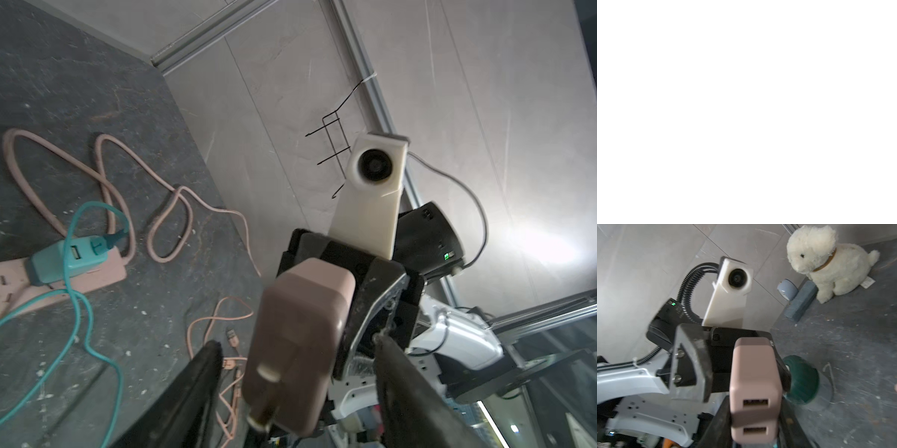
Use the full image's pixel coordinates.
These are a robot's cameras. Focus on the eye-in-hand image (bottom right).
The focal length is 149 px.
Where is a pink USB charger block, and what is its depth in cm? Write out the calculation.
Pixel: (752, 368)
Edges: (729, 390), (783, 390)
Size in the image = 783 - 729 = 54 px
True size ~ 2.5 cm
Distance = focal length * true size / size in the image = 149 * 2.5 / 54 = 6.9 cm
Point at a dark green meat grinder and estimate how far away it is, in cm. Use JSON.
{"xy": [802, 379], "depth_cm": 28.7}
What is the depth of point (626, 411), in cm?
34.0
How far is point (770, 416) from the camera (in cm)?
7.3
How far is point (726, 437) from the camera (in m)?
0.06
